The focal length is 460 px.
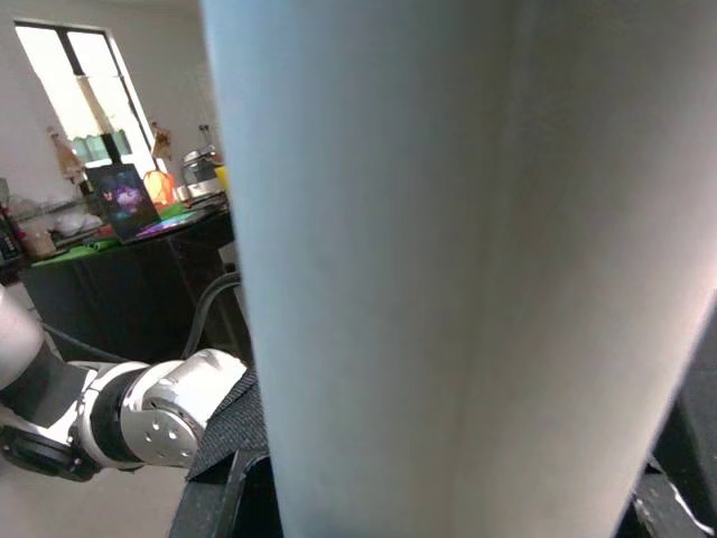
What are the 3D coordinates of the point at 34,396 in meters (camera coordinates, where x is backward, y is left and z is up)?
(-0.301, 0.221, -0.089)

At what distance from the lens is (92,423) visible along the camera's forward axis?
0.969ft

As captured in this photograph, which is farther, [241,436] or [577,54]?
[241,436]

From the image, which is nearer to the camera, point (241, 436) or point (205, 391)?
point (241, 436)

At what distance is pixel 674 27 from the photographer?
0.135 feet

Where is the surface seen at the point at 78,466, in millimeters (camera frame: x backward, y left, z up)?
(-310, 196, -140)

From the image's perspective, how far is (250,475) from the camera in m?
0.069

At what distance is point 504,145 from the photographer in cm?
4.2

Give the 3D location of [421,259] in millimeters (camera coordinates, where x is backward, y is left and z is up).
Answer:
(-47, -6, 0)

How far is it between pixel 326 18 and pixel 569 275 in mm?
35

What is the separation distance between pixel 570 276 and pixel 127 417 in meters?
0.299

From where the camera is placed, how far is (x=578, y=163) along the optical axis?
0.043 m

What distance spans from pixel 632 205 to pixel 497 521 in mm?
45

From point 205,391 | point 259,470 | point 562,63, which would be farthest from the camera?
point 205,391

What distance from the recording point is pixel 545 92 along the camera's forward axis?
0.134ft

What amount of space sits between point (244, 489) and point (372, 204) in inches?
1.92

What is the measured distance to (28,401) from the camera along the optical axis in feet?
0.983

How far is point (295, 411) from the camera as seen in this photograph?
0.061 metres

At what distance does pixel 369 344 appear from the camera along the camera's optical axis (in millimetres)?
51

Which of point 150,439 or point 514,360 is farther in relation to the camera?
point 150,439

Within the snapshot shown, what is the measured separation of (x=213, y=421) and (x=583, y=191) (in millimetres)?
71

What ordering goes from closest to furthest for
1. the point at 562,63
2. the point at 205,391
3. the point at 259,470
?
the point at 562,63 < the point at 259,470 < the point at 205,391

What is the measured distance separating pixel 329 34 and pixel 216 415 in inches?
2.69
